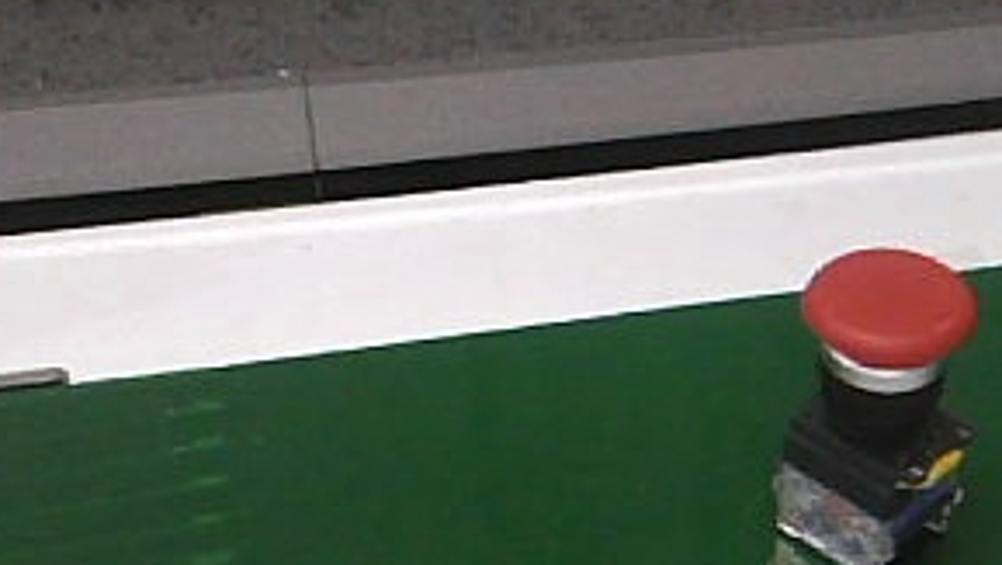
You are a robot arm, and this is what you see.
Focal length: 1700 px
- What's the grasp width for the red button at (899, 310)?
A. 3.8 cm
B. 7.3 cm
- A. 3.8 cm
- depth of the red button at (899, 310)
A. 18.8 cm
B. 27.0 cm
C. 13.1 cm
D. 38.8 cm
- D. 38.8 cm
